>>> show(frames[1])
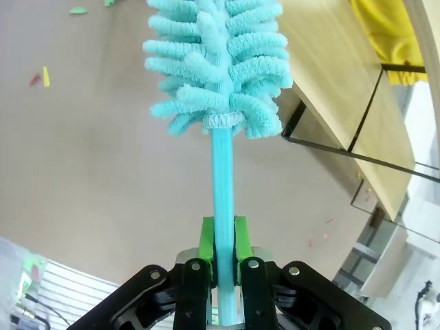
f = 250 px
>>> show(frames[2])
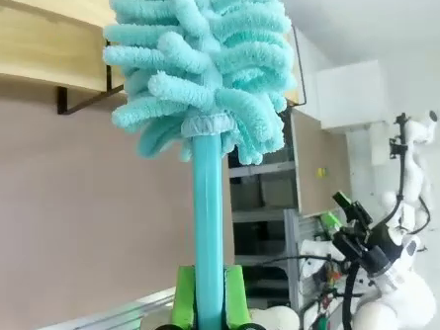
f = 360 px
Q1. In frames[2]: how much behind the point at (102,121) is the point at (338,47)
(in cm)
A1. The point at (338,47) is farther by 227.3 cm.

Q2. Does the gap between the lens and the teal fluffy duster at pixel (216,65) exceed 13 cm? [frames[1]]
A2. nope

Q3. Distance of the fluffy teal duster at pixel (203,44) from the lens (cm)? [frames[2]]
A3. About 11.0 cm.

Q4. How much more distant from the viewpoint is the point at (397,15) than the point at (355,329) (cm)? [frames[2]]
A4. 178.3 cm.

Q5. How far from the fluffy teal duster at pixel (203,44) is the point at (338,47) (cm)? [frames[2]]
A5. roughly 330.3 cm

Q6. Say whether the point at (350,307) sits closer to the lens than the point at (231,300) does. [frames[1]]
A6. yep

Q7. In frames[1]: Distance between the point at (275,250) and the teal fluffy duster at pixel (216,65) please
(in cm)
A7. Looks like 57.1 cm.

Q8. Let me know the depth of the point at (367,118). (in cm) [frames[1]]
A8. The camera is 38.2 cm from the point at (367,118).

